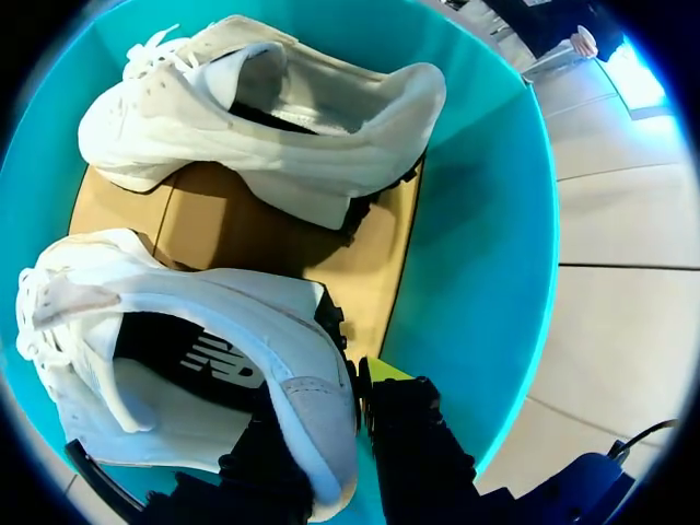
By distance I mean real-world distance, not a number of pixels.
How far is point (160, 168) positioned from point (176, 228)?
0.168 feet

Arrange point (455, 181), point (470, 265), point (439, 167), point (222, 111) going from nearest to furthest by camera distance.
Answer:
point (222, 111)
point (470, 265)
point (455, 181)
point (439, 167)

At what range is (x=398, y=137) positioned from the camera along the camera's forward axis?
86 mm

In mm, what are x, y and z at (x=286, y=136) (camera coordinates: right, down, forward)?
(-26, -56, 84)

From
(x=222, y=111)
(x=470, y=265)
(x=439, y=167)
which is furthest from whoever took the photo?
(x=439, y=167)

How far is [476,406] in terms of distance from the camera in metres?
0.089

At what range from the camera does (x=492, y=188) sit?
11.7 cm

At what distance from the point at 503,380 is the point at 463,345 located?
1.38 inches

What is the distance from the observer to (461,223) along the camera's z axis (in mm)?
142

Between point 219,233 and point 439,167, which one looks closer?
point 219,233

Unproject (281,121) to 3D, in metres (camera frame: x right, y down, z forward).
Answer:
(-0.046, -0.100, 0.131)

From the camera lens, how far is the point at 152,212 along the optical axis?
0.137 meters

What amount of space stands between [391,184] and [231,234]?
0.121 meters

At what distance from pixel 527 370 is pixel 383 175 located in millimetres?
120

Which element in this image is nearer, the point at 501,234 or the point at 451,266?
the point at 501,234

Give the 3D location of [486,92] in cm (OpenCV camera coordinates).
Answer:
(9.6, -12.2, 10.4)

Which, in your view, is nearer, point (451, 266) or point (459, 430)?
point (459, 430)

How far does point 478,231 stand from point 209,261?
0.189m

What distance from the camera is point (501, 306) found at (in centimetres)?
9.7

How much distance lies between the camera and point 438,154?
18.2 cm

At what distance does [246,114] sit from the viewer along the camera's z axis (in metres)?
0.123

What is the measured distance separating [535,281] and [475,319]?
41mm

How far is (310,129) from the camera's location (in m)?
0.136
